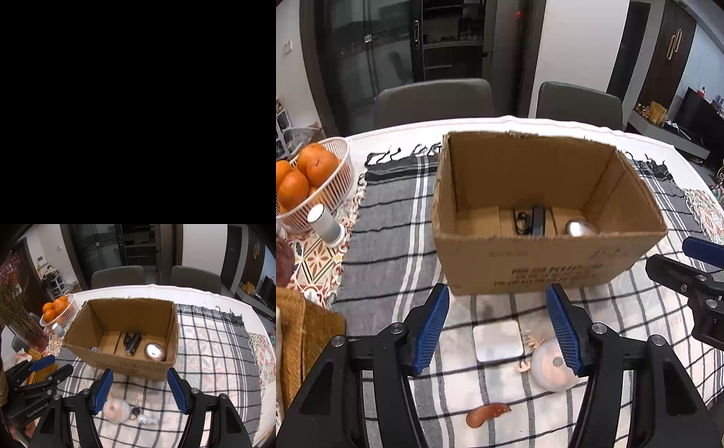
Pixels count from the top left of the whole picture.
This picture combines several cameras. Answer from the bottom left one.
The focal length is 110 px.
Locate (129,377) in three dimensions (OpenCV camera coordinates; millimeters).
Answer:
(-27, 96, 288)

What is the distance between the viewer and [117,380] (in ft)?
0.933

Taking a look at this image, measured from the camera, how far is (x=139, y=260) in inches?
97.83

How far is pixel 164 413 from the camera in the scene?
0.223 m

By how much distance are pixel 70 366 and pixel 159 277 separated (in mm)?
1720

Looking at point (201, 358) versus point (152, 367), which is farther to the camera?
point (201, 358)

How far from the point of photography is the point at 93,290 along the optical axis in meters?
0.614

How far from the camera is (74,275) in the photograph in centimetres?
122.5

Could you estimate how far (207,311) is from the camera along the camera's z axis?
0.405 m

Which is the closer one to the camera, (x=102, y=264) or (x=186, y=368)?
(x=186, y=368)

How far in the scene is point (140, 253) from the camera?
89.10 inches

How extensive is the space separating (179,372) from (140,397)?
0.421 ft

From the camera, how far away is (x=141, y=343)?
33.3cm

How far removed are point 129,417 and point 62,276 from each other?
6.860 feet

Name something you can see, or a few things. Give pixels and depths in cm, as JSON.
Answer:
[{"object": "plaid cloth", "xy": [215, 344], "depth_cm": 31.0}, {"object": "round tabletop", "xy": [198, 293], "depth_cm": 49.3}, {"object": "white table", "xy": [189, 296], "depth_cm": 47.3}]

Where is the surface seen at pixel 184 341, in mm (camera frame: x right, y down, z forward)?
(151, -5, 333)

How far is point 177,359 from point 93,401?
0.919 ft

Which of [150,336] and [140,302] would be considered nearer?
[140,302]
